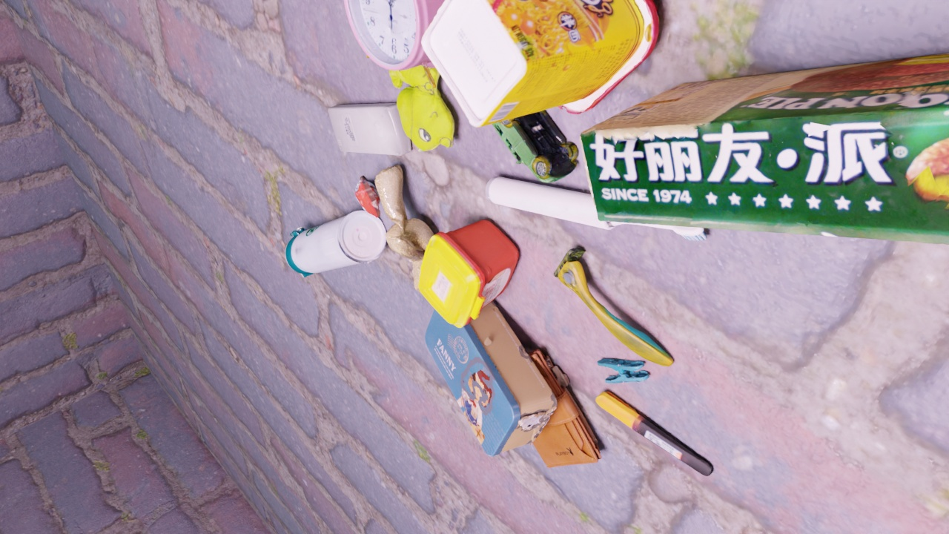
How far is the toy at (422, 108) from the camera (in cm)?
67.5
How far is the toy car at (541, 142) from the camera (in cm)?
57.3
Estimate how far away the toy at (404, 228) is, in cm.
77.1
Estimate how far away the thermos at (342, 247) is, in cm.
94.2
